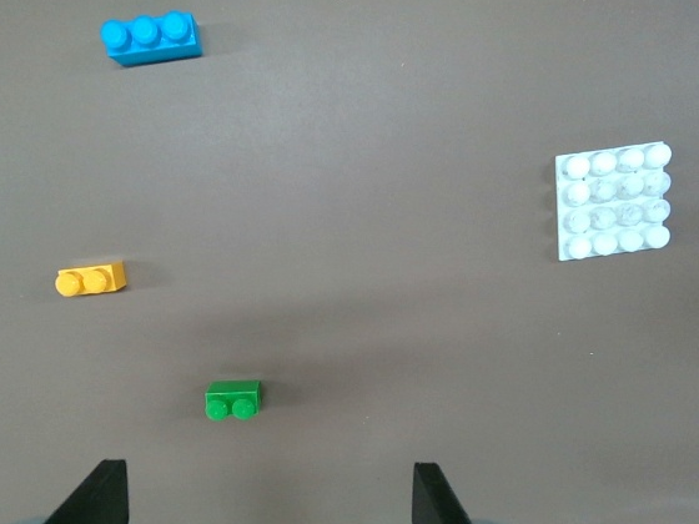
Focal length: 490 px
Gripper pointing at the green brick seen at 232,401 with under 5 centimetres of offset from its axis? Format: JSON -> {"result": false}
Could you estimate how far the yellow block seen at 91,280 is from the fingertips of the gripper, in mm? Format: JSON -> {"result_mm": 441}
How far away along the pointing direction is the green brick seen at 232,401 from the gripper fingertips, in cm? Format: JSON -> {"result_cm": 40.5}
